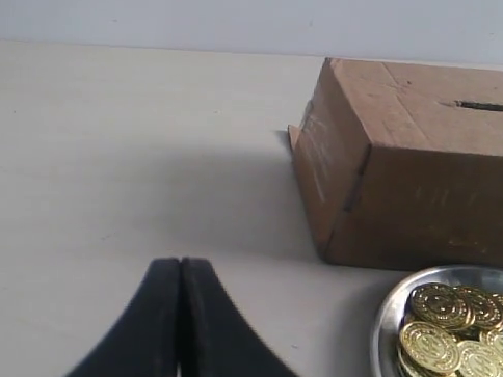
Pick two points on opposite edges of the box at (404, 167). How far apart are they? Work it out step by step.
Actual size ≈ 16.2 cm
Edge pixels: (404, 64), (404, 268)
Apparent size = 268 - 64 = 204 px
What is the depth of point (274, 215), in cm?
41.5
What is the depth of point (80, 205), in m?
0.41
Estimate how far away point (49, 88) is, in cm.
56.3
